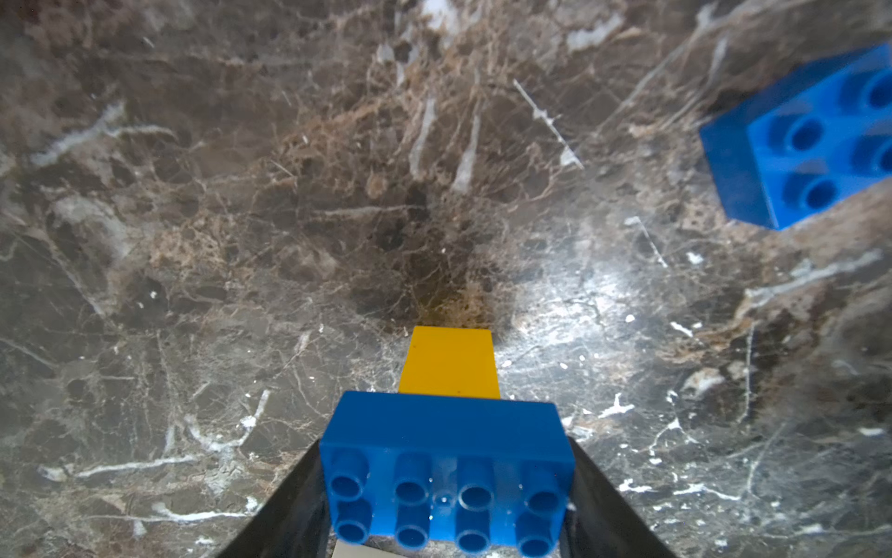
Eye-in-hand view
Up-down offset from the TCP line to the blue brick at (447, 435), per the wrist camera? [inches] up 0.7 inches
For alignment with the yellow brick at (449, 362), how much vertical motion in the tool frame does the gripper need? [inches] up 0.6 inches
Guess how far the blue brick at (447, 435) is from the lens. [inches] 3.2 inches
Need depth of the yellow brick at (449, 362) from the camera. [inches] 4.3 inches
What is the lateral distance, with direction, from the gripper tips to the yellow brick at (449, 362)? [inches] right 0.1 inches
